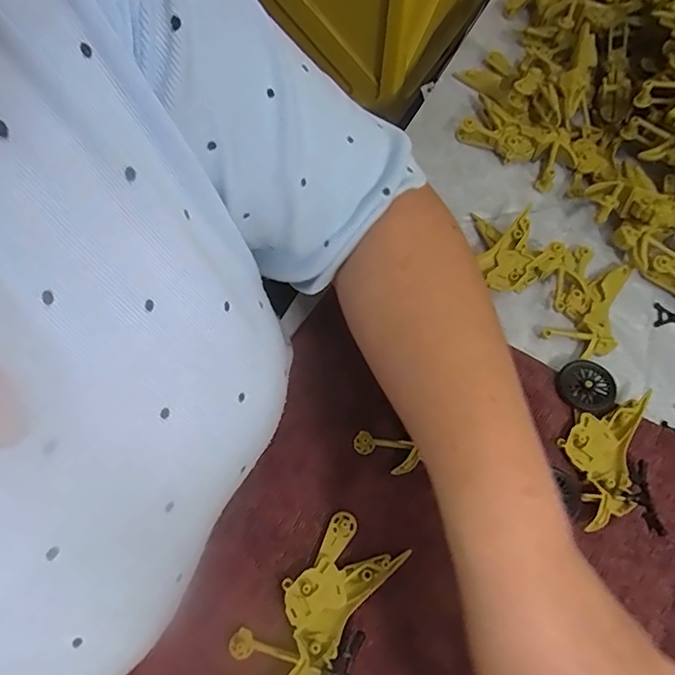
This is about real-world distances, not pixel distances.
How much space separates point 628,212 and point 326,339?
0.870 ft

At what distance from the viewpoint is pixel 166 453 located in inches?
9.35

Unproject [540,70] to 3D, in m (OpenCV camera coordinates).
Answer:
(0.187, -0.246, 0.494)

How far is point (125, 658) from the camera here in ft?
0.803

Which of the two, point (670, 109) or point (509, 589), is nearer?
point (509, 589)

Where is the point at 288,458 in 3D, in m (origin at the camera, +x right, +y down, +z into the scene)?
(-0.032, 0.078, 0.345)

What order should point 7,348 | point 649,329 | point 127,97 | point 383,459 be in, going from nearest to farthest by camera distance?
point 7,348 < point 127,97 < point 383,459 < point 649,329

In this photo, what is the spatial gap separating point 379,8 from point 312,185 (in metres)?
0.355

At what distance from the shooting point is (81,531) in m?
0.213

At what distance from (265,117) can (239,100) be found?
0.052 ft

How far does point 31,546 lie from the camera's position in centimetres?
20.0

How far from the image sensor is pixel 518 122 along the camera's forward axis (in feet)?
1.563

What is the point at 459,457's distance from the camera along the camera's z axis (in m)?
0.226

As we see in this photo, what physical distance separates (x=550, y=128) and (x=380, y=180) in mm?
265

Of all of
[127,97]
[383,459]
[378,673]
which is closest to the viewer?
[127,97]

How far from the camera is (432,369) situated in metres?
0.255

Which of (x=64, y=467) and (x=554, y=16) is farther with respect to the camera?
(x=554, y=16)

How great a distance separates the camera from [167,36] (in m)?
0.205

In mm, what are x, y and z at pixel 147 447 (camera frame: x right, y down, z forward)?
(-82, 47, 229)

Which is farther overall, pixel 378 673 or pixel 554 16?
pixel 554 16

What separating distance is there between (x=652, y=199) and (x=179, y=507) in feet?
1.316

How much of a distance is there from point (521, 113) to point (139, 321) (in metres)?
0.415

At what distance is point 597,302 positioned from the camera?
0.408m
